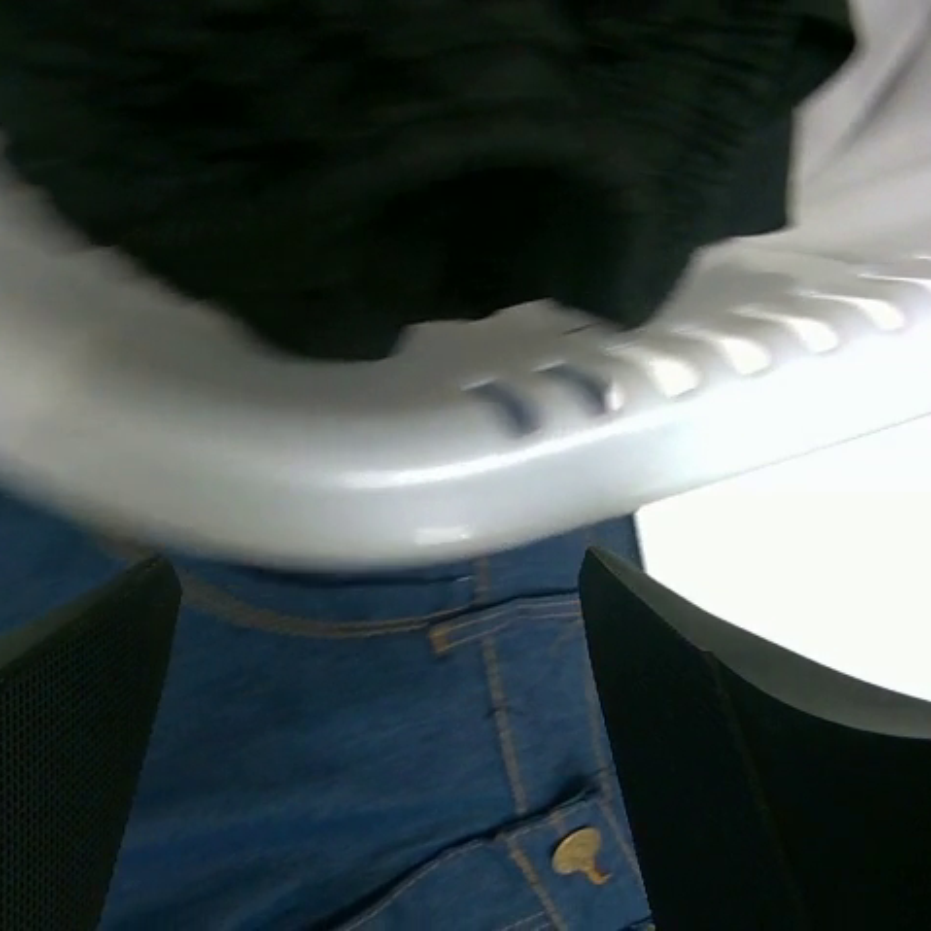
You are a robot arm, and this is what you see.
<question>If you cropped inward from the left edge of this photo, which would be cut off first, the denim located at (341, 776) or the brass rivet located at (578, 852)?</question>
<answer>the denim</answer>
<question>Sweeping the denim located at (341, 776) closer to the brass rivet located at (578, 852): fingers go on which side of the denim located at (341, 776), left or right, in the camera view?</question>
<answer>left</answer>
